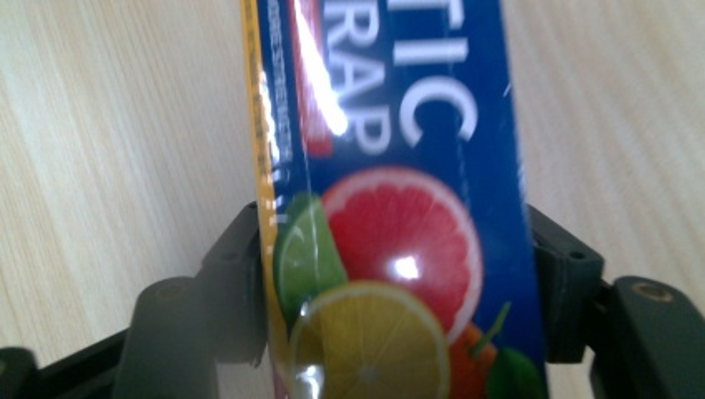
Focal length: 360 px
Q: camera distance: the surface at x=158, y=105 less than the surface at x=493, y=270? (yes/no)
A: No
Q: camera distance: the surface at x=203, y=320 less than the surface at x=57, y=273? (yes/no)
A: Yes
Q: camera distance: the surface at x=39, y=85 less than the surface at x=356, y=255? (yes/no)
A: No
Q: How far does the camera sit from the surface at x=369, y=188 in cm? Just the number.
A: 6.6
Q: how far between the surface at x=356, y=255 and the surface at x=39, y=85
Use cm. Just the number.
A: 13.4
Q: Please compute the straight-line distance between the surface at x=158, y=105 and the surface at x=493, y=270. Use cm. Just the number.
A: 11.6
